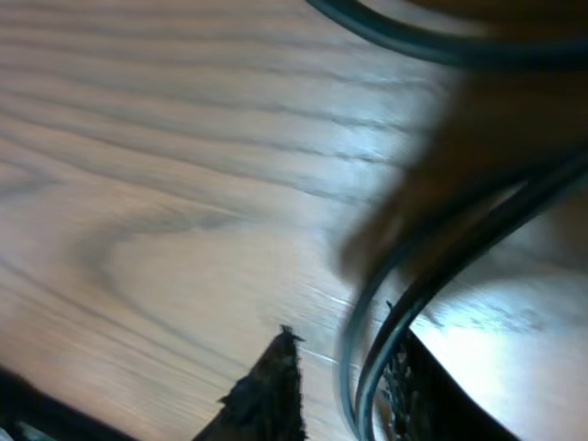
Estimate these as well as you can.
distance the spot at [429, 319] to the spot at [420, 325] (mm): 4
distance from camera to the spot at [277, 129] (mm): 92
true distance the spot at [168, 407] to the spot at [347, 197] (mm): 178
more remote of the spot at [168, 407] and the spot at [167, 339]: spot at [168, 407]
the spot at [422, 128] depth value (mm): 76
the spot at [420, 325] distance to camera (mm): 103
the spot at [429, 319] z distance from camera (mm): 100
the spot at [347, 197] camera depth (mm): 93
